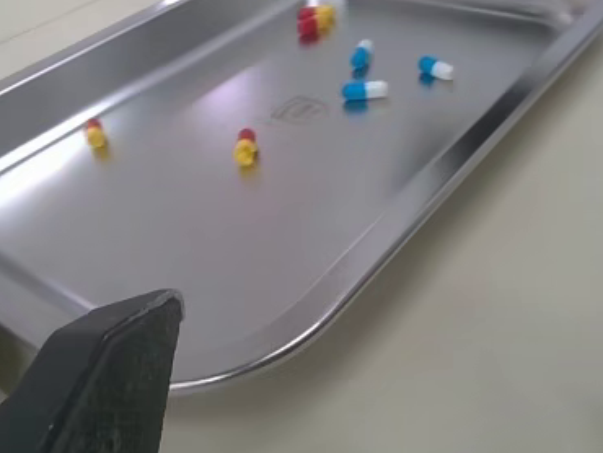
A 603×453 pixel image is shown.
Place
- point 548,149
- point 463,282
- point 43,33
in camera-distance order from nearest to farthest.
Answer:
point 463,282 → point 548,149 → point 43,33

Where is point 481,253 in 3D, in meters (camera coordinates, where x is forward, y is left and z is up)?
(0.201, -0.058, -0.009)

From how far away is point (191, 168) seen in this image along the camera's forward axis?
26.1cm

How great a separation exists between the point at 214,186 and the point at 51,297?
0.234ft

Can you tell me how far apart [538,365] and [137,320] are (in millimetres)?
118

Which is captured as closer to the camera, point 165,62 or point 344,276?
point 344,276

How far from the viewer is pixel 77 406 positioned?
6.7cm

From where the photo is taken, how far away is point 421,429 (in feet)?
0.513

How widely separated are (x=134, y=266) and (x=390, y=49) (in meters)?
0.174

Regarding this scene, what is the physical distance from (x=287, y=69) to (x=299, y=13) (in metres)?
0.068

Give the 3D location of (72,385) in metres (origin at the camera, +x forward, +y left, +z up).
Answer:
(0.069, 0.024, -0.017)

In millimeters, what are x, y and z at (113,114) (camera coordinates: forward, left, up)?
(307, 87, 52)

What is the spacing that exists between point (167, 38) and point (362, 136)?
0.138m

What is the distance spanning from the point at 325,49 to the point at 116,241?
0.158 metres

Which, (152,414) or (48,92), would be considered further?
(48,92)

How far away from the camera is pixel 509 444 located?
0.490 feet

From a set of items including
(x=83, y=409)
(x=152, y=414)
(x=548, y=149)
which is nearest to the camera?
(x=83, y=409)

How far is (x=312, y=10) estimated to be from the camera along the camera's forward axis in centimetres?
35.4

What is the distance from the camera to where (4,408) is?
0.067 meters

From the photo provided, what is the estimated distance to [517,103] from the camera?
22.2 cm

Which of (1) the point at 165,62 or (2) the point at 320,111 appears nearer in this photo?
(2) the point at 320,111

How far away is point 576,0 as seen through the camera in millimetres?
306

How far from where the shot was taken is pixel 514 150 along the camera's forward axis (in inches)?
9.47
